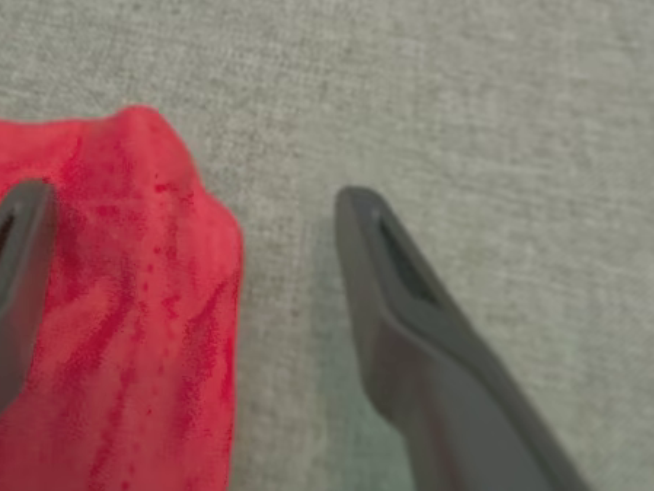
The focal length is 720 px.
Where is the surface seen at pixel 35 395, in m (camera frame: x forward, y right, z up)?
(0.093, -0.039, -0.020)

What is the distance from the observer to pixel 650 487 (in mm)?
112

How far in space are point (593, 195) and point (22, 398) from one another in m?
0.097

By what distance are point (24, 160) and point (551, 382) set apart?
0.085 meters

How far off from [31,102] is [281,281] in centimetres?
5.0

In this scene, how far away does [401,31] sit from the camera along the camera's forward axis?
0.132m

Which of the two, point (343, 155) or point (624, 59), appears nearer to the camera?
point (343, 155)

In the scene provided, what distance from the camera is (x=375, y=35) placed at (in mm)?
130

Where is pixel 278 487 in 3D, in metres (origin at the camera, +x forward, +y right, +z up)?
(0.098, -0.007, -0.032)

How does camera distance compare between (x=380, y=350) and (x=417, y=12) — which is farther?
(x=417, y=12)

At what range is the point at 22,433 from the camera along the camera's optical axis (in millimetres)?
92

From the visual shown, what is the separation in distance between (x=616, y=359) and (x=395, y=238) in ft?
0.144

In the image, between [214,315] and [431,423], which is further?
[214,315]

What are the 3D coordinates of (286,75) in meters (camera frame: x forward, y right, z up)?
(0.122, -0.007, 0.030)

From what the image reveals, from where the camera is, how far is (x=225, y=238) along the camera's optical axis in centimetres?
10.5

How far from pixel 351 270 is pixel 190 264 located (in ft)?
0.076

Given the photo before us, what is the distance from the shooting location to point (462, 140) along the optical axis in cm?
12.6

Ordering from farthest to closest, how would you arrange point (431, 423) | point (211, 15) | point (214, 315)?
1. point (211, 15)
2. point (214, 315)
3. point (431, 423)

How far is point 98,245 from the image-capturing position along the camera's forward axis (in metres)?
0.099

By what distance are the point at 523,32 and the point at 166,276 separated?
84mm

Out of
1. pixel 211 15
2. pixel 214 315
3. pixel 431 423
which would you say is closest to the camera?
pixel 431 423

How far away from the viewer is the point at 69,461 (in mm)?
91

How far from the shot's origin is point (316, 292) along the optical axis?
0.358 ft
